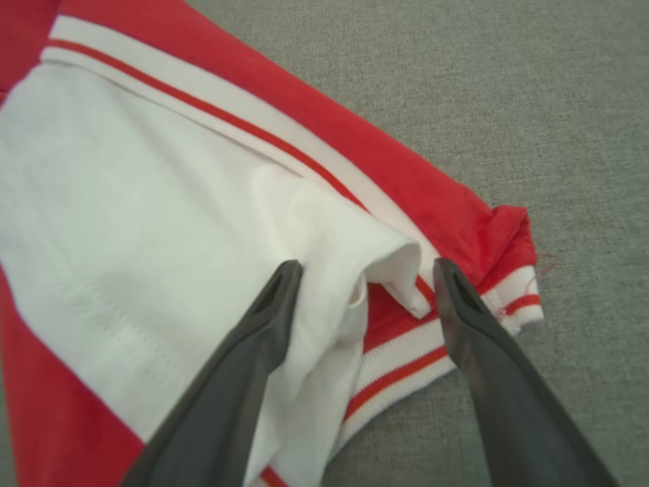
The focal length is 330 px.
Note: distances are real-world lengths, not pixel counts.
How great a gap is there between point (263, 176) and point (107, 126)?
0.085 m

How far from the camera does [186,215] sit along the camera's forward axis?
0.138 meters

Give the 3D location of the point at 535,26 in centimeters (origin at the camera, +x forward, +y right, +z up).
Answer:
(16.2, 11.0, 11.4)

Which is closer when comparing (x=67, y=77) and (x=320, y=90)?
(x=320, y=90)

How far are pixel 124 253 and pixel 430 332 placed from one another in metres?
0.118

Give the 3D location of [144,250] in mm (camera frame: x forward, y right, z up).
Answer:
(135, -69, -3)

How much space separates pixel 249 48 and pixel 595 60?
6.83 inches

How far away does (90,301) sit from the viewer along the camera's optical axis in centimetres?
13.0

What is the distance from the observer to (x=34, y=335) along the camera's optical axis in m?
0.135

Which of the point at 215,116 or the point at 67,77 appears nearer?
the point at 215,116

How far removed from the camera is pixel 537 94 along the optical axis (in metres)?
0.140

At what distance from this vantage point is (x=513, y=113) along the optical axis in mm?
136

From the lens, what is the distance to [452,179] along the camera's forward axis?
0.125 meters

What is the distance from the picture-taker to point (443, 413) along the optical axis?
98 millimetres

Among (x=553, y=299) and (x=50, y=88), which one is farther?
(x=50, y=88)

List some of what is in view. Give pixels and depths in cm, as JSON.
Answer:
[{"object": "white sleeve", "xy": [126, 216], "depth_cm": 14.1}]

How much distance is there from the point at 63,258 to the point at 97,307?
28mm

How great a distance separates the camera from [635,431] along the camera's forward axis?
0.086m
